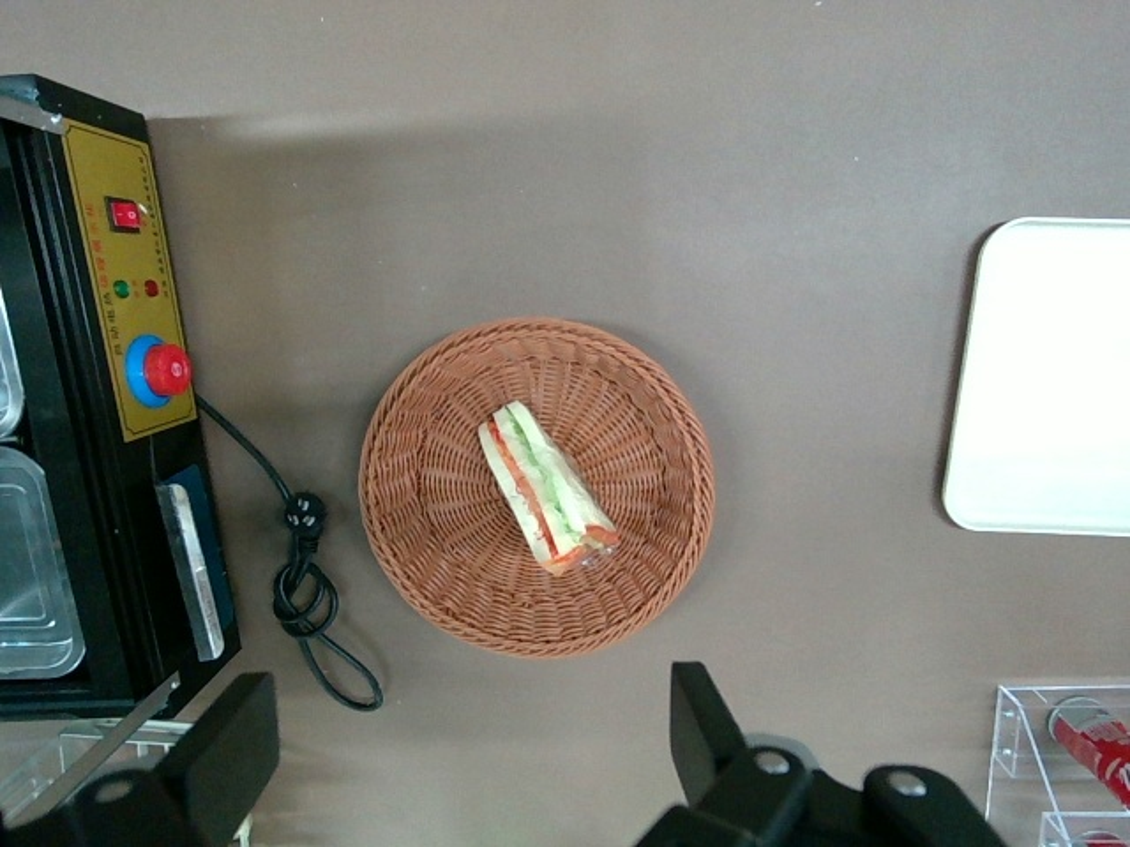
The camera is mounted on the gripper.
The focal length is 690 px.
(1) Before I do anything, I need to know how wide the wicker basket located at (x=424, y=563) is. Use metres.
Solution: 0.29 metres
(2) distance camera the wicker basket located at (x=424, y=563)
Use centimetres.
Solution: 60 centimetres
